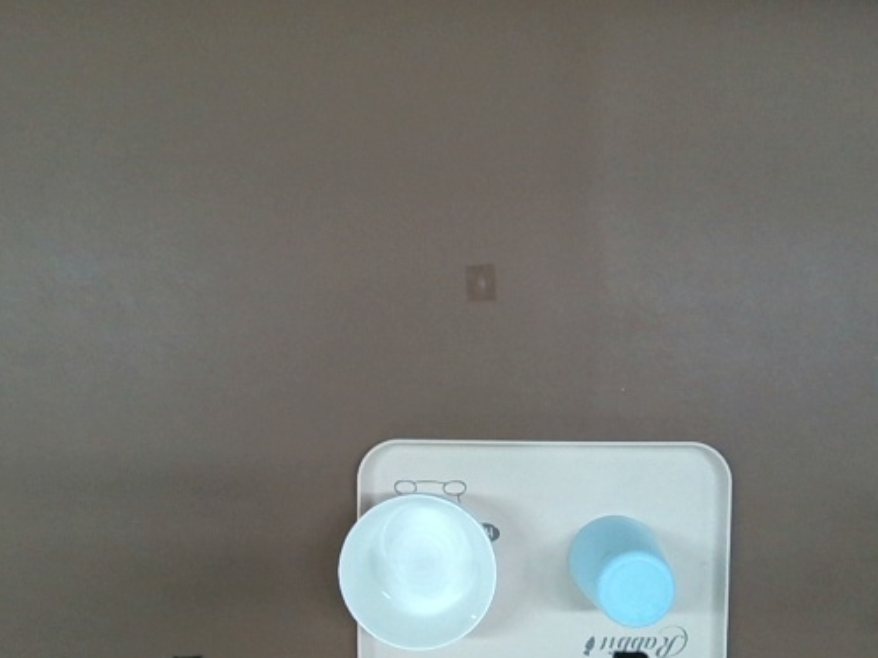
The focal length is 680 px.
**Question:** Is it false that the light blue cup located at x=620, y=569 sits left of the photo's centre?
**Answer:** yes

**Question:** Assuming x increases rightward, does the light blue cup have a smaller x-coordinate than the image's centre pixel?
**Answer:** no

